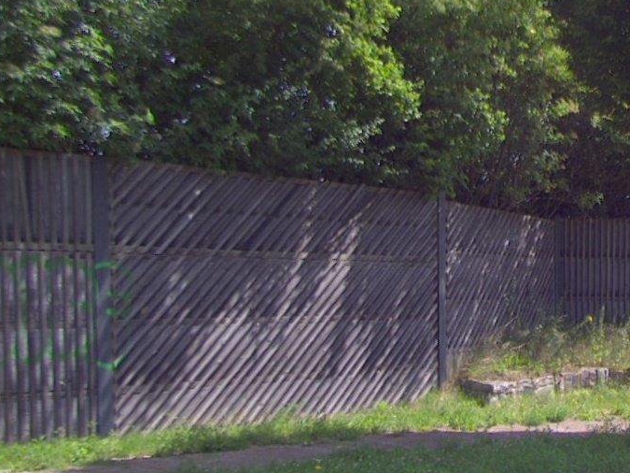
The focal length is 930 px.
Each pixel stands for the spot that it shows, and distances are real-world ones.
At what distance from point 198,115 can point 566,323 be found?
25.6 ft

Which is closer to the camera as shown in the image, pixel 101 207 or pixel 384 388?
pixel 101 207

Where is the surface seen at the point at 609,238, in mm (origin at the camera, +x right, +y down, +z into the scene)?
(5413, -11, 16651)

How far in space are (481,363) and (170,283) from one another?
495 centimetres

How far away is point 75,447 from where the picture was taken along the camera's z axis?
954 cm

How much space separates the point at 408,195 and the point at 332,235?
144cm

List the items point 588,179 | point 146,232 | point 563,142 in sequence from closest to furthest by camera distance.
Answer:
point 146,232 < point 563,142 < point 588,179

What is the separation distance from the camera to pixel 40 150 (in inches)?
414

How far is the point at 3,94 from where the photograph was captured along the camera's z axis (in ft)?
32.6

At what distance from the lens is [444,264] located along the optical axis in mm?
13668

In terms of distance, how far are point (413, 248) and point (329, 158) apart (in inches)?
75.8

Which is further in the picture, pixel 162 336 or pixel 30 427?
pixel 162 336

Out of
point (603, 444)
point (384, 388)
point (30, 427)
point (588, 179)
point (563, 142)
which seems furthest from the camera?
point (588, 179)

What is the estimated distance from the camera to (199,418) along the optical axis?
37.0 feet

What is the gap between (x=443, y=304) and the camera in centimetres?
1362

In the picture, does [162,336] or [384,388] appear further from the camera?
[384,388]

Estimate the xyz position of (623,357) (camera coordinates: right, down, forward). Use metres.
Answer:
(5.07, 1.89, 14.67)

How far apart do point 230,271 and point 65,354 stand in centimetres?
211

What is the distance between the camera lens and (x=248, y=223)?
11.8 metres

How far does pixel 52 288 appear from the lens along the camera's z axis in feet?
34.4

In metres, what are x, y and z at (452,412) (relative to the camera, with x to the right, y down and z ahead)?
(1.73, 2.17, 11.75)

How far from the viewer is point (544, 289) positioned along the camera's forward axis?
16.2 m

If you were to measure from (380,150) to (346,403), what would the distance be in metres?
3.27
